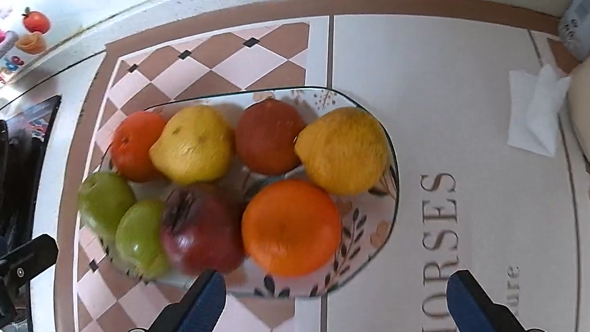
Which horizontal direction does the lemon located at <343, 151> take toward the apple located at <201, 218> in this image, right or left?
Left
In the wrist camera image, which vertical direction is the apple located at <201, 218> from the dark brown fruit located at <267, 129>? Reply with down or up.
Down
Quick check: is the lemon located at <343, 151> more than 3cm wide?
Yes
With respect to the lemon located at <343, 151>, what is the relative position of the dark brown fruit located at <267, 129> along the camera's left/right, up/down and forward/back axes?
5.0cm left, 1.7cm up, 1.7cm forward
